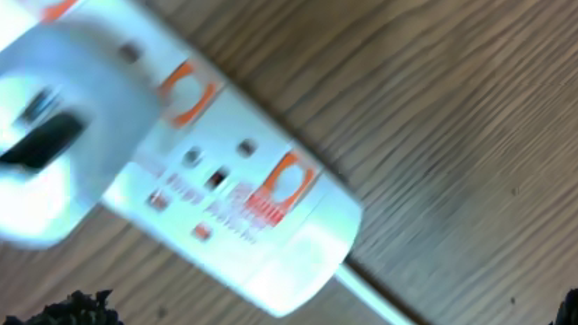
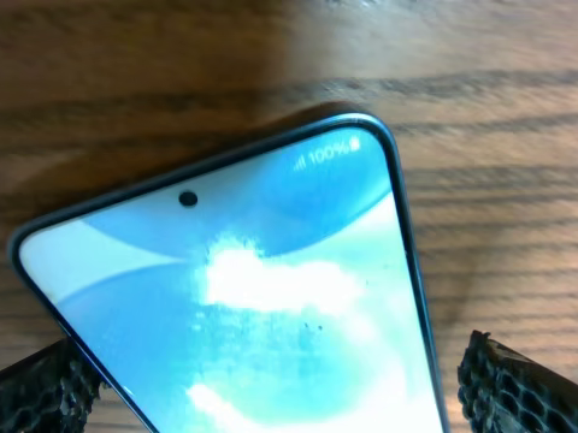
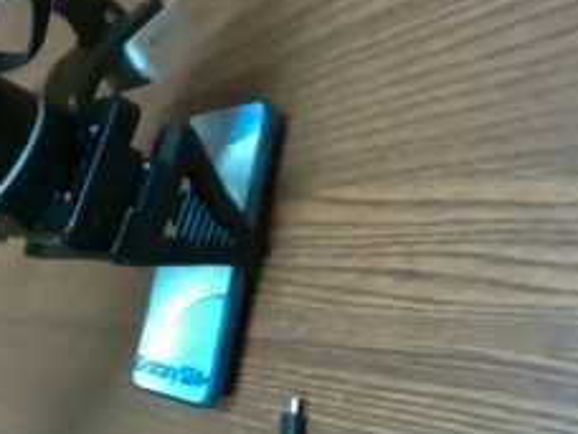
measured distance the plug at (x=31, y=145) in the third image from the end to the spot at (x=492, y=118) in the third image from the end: 19.4 cm.
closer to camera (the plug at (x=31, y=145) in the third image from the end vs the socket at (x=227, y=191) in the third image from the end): The plug.
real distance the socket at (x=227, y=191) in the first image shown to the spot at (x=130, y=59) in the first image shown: 6.1 cm.
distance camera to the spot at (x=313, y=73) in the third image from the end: 20.0 cm.
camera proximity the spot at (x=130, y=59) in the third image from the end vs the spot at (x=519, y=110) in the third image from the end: The spot at (x=130, y=59) in the third image from the end.
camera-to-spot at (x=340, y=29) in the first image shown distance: 19.5 cm.
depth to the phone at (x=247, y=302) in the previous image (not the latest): 8.5 cm.
